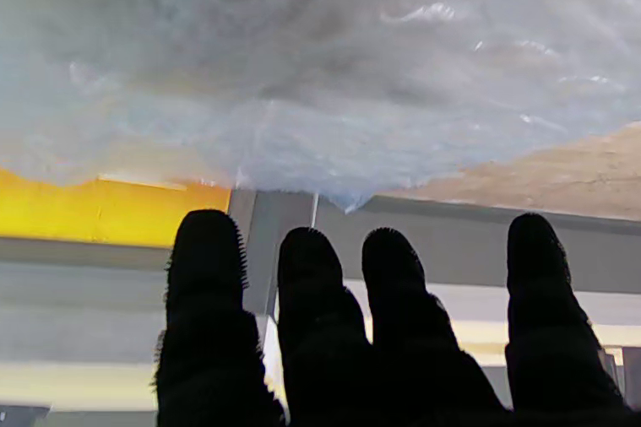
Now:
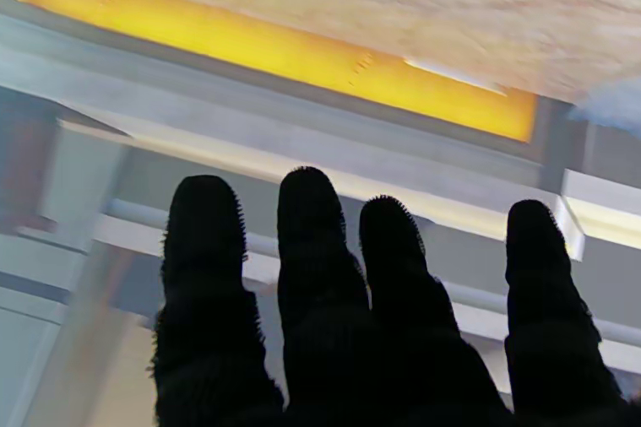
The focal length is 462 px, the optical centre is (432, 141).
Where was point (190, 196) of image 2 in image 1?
on the gripper
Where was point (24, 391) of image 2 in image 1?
out of view
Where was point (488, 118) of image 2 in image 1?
[156, 227]
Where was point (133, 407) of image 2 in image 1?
out of view
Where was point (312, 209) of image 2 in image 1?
on the gripper
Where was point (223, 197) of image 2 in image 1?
on the gripper
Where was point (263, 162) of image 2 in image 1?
out of view
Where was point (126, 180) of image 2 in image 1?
out of view
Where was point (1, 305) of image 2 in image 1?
out of view
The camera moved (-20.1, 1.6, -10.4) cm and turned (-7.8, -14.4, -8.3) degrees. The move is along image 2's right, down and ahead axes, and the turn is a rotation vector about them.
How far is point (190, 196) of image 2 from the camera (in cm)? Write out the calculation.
Match in image 1: it moves with the camera, so can't triangulate
Depth ≈ 10.7 cm
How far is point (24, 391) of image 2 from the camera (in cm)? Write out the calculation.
Match in image 1: out of view, so can't triangulate
Depth ≈ 43.5 cm
